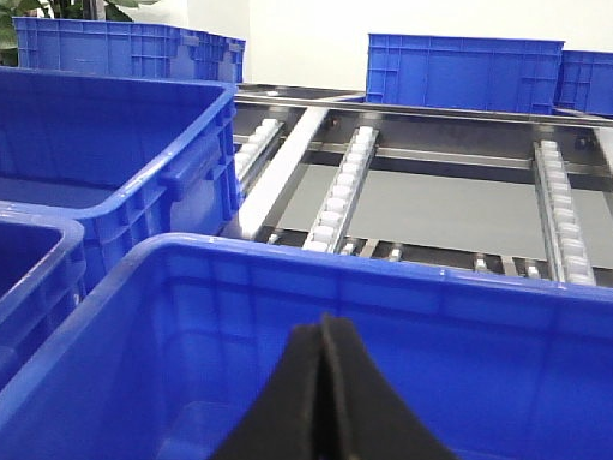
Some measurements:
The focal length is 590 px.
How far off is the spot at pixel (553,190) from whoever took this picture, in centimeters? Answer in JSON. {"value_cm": 84.5}
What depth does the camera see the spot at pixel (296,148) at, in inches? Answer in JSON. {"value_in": 36.5}
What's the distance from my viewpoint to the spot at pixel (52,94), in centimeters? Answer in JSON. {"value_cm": 77.6}
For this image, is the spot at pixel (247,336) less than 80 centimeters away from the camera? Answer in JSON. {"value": true}
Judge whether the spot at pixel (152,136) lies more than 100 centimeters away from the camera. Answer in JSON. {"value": false}
